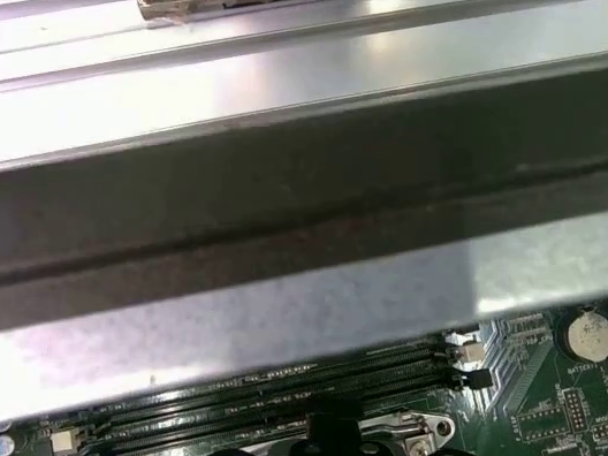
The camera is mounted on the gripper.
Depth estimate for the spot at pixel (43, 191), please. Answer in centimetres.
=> Roughly 3.6 cm from the viewpoint.
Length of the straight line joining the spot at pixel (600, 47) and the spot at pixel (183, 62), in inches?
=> That's roughly 8.4 in.
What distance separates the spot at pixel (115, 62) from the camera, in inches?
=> 8.8 in or so.
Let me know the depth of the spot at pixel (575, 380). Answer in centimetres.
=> The spot at pixel (575, 380) sits about 18.3 cm away.
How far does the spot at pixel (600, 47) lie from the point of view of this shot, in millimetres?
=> 237 mm from the camera.
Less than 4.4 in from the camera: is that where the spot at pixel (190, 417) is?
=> no
